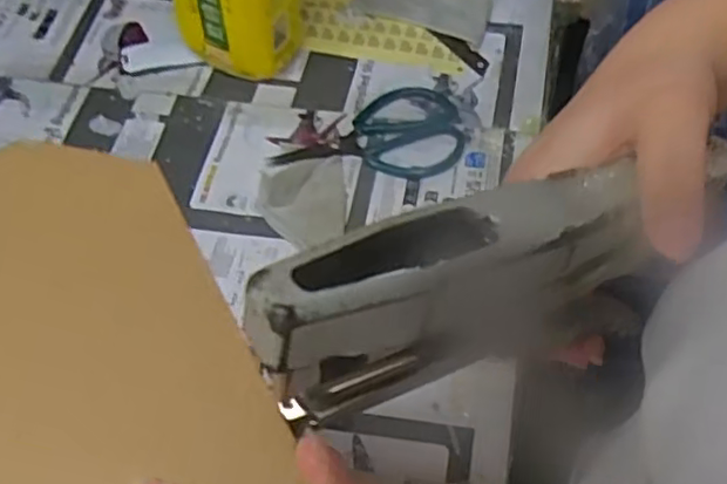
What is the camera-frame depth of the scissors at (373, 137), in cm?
59.5
